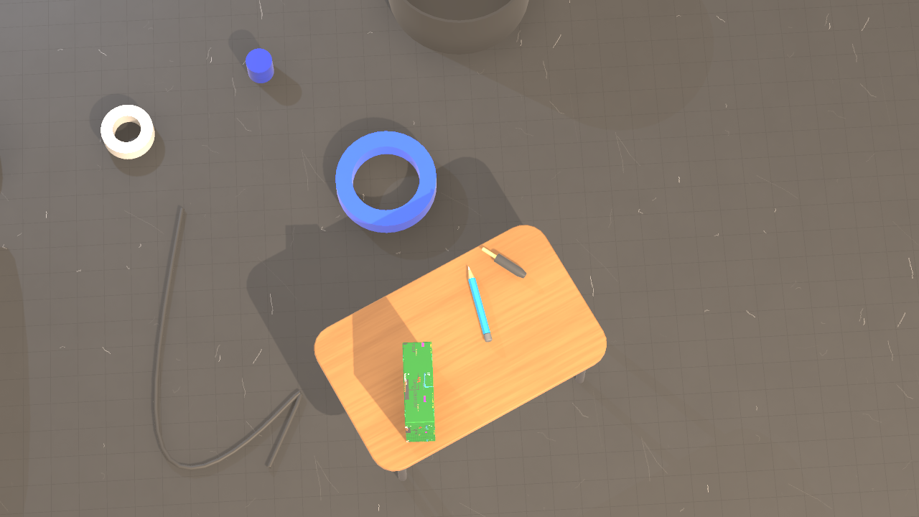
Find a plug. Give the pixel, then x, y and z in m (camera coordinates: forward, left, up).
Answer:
[506, 263], at (2.547, -0.050, -0.006)

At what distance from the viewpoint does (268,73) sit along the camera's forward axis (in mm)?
2730

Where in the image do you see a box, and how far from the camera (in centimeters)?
(418, 391), 242.9 centimeters

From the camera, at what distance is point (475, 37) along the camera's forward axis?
2.716m

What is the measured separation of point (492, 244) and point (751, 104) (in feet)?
1.247

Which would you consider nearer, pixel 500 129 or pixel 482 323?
pixel 482 323

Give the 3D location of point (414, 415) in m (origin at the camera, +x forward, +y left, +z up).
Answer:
(2.422, 0.045, -0.158)

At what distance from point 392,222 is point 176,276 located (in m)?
0.247

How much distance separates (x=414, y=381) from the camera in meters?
2.433

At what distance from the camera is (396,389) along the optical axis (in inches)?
98.99

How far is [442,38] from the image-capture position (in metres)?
2.717

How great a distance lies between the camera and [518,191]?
2.706 meters

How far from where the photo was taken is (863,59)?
2756 millimetres

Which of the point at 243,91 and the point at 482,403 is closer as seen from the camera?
the point at 482,403

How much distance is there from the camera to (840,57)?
9.046 feet

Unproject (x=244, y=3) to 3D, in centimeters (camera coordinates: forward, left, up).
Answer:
(277.9, 24.9, 29.4)

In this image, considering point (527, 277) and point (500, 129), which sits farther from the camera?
point (500, 129)

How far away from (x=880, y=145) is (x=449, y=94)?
0.493 m

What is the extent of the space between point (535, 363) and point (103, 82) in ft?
2.036
